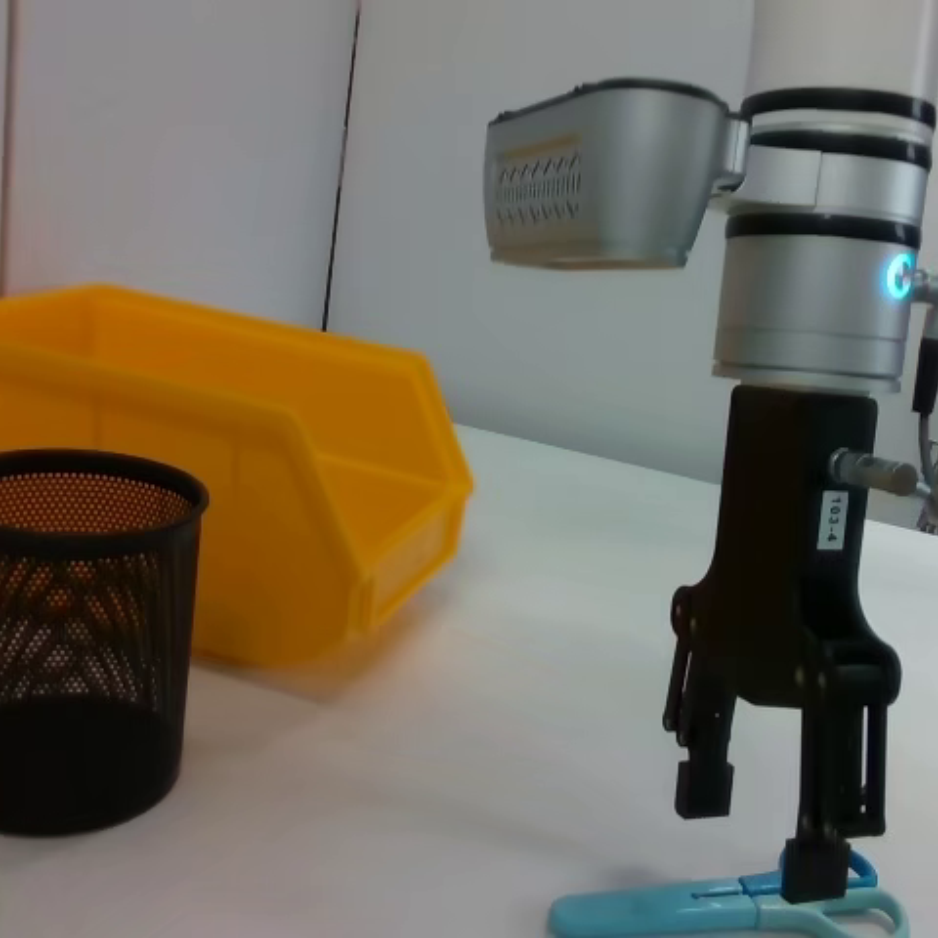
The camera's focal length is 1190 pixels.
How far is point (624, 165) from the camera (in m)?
0.304
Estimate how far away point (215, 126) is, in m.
0.725
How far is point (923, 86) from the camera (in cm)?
32.0
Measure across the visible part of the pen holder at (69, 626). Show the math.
Physical span ≈ 13.0 cm
Edge pixels: (75, 450), (75, 833)
Span in pixels = 833 - 450 = 383 px
